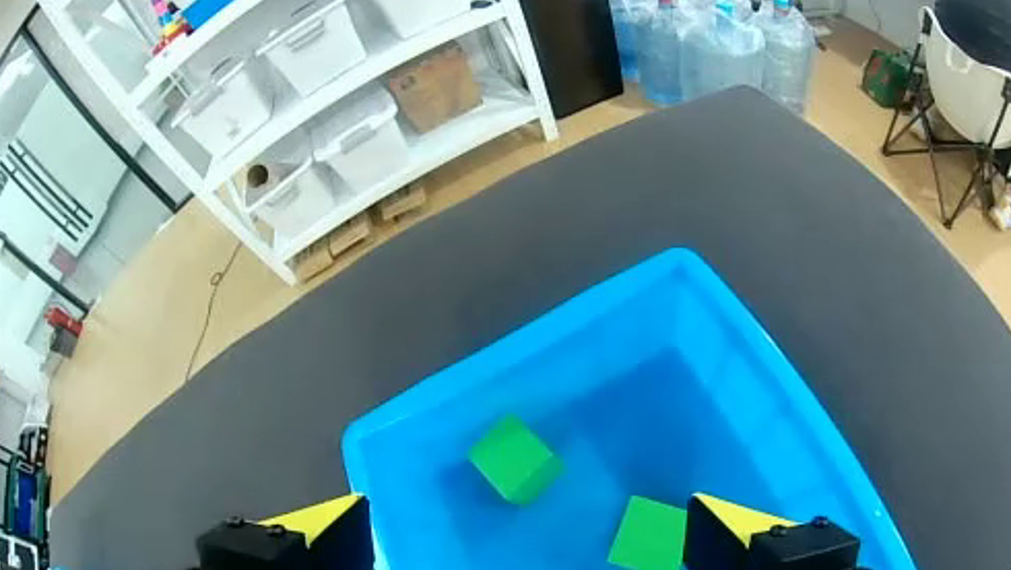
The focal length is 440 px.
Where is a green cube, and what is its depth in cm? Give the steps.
Pixel: (514, 457)
Opposite edges: (492, 483), (537, 438)
Apparent size = sqrt((537 - 492)^2 + (483 - 438)^2) = 64 px
Real size: about 2.9 cm
Distance = focal length * real size / apparent size = 440 * 2.9 / 64 = 19.9 cm
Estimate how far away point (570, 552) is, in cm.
18.9
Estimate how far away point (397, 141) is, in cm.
119.7
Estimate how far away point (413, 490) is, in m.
0.196
